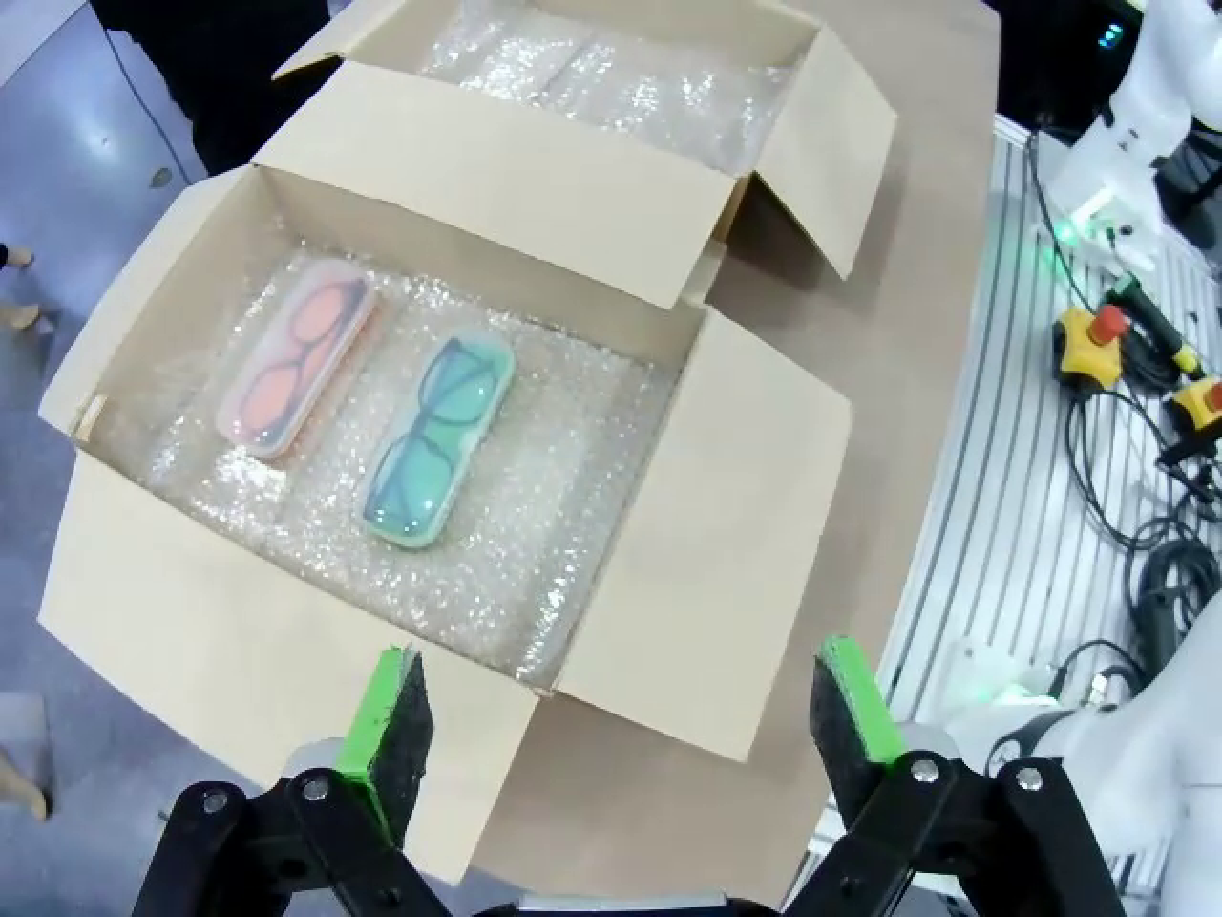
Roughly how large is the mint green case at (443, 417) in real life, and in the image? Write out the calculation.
True size ≈ 16.1 cm
Opposite edges: (387, 540), (484, 332)
Size in pixels = sqrt((484 - 387)^2 + (540 - 332)^2) = 230 px
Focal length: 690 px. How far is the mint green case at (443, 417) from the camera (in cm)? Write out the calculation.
Depth = focal length * true size / size in pixels = 690 * 16.1 / 230 = 48.3 cm
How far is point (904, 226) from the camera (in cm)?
58.1
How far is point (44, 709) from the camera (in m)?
1.116
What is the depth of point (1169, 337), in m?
0.715
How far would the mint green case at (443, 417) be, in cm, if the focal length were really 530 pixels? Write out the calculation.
Depth = focal length * true size / size in pixels = 530 * 16.1 / 230 = 37.1 cm
